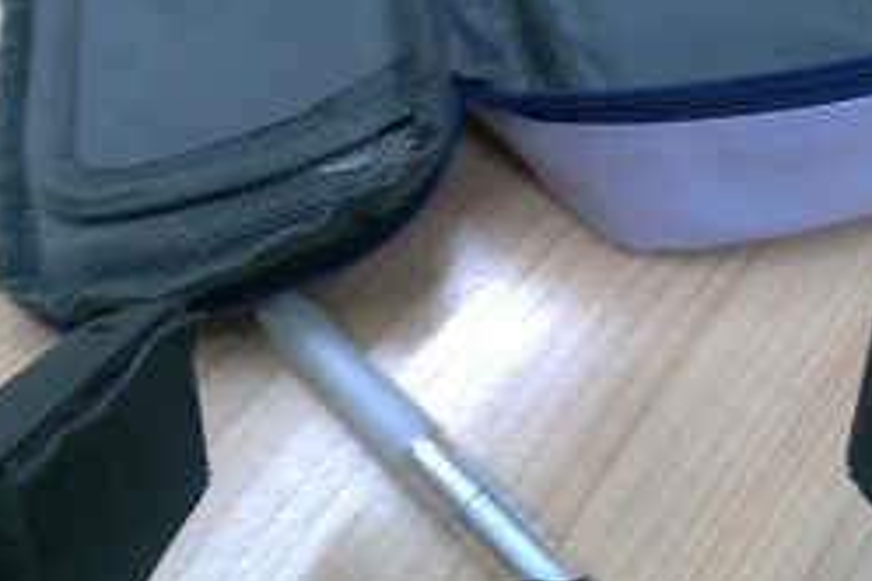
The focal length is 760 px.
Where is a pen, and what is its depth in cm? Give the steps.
Pixel: (439, 477)
Endpoints: (490, 560), (530, 521)
Size in pixels = √((530 - 490)² + (560 - 521)²) = 56 px
True size ≈ 1.0 cm
Distance = focal length × true size / size in pixels = 760 × 1.0 / 56 = 13.6 cm
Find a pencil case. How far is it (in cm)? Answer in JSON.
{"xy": [733, 82], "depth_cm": 13.8}
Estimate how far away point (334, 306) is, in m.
0.162
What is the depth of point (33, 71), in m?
0.169
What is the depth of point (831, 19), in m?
0.186
